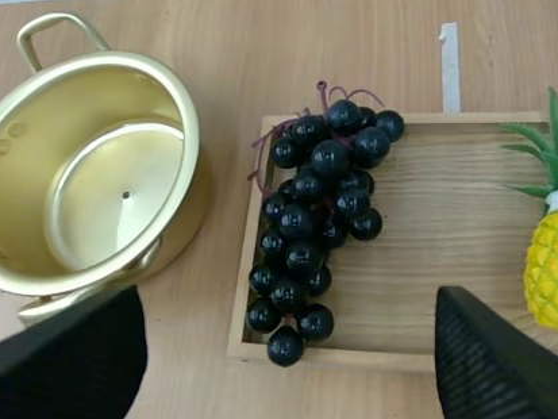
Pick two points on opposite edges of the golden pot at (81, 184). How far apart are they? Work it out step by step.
Physical size ≈ 17.5 cm
Edges: (21, 318), (143, 56)
Size in the image = √((143 - 21)² + (318 - 56)²) = 289 px
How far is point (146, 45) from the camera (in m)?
0.446
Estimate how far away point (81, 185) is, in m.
0.392
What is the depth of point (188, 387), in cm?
32.4
